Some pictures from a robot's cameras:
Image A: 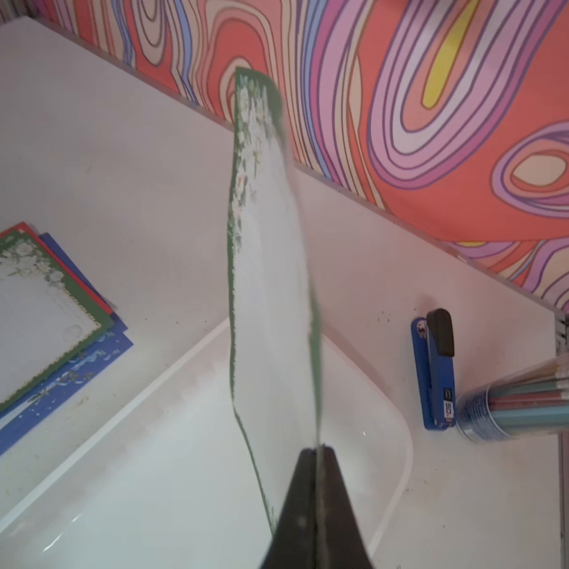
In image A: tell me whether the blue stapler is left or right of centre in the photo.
Right.
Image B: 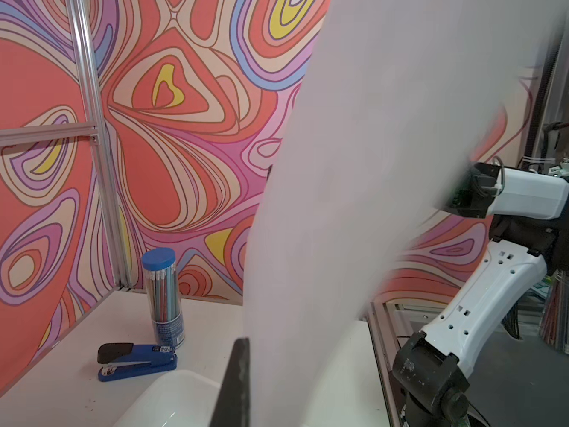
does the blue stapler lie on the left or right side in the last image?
Left.
